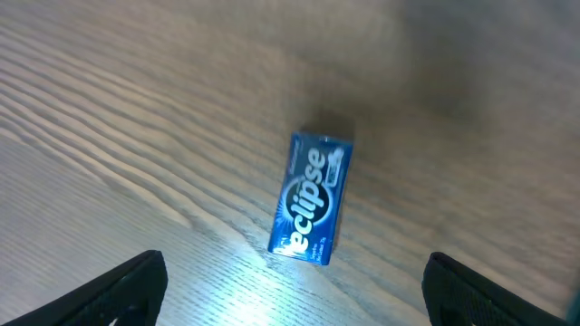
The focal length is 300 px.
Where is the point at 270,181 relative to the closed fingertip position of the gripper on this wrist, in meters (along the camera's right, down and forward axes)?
(-0.014, -0.021, 0.112)

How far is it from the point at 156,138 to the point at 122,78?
0.187 ft

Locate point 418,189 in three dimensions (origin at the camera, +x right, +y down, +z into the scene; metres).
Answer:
(0.083, 0.017, 0.193)

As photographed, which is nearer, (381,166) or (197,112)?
(381,166)

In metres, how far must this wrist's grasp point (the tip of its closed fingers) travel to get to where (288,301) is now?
0.121

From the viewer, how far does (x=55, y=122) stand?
9.22 inches

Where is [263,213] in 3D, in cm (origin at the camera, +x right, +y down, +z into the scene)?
(-2.0, 3.5, 20.6)

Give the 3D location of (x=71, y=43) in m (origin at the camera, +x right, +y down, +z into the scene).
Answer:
(-0.180, -0.098, 0.237)

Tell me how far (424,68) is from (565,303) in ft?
0.556

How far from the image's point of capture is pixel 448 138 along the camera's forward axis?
0.193 meters

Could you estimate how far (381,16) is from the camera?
205 millimetres

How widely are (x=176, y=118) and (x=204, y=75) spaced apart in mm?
38

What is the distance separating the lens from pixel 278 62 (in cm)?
21.2

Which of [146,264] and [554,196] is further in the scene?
[554,196]

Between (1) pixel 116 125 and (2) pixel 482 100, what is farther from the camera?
(1) pixel 116 125

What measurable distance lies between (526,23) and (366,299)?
0.210 meters

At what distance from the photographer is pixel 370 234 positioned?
0.196 metres

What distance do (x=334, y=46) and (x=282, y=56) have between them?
0.038 m

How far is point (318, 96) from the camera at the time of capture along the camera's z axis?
0.207 meters

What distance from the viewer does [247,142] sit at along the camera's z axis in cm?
21.1

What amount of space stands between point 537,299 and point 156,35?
320 millimetres

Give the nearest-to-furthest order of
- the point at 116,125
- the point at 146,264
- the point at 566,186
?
the point at 146,264, the point at 566,186, the point at 116,125

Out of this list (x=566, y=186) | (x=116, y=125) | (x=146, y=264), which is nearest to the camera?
(x=146, y=264)

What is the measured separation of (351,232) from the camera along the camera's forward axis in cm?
19.7

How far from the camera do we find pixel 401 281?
7.51 inches

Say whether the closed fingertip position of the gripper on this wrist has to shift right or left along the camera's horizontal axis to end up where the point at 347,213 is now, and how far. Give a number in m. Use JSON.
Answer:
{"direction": "right", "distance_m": 0.038}

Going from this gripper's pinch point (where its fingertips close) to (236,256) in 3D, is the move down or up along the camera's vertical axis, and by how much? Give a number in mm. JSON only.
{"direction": "down", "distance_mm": 32}
